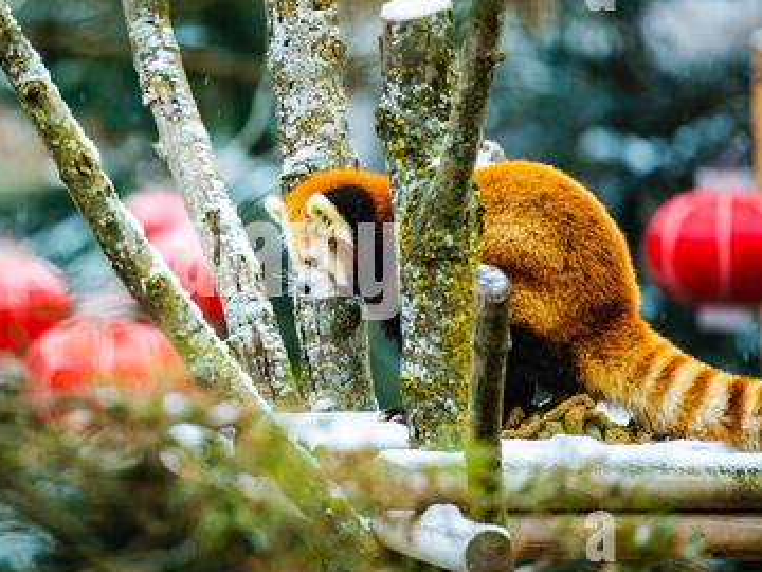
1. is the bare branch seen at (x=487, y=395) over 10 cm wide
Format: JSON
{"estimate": false}
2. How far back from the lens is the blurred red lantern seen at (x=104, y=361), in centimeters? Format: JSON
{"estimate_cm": 367.3}
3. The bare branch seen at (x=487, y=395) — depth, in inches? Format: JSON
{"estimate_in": 126.9}
